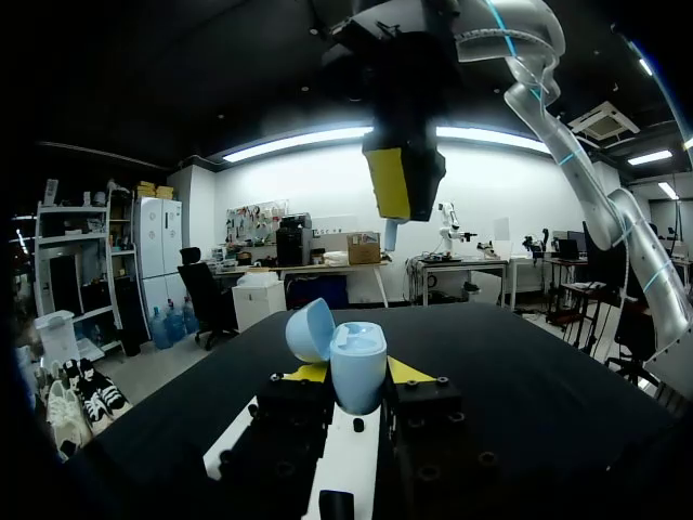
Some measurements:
**Question:** What is the distance between pixel 536,178 and the light blue earbud case seen at 356,367, measured point to point?
**Answer:** 4.19 metres

**Question:** How far does the camera sit from pixel 290,366?
**Answer:** 0.34 metres

**Question:** Tell me the distance between the camera and the light blue earbud case seen at 356,367.
**Answer:** 0.09 metres

